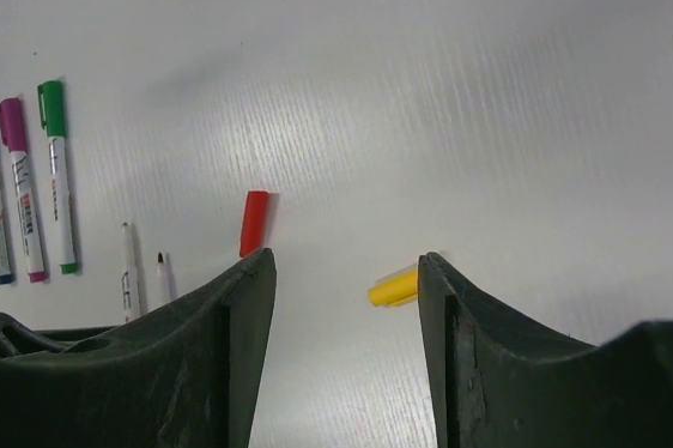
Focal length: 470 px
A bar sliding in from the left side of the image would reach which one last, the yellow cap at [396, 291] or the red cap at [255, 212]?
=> The yellow cap
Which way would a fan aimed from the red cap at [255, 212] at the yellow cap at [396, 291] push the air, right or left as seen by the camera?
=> Right
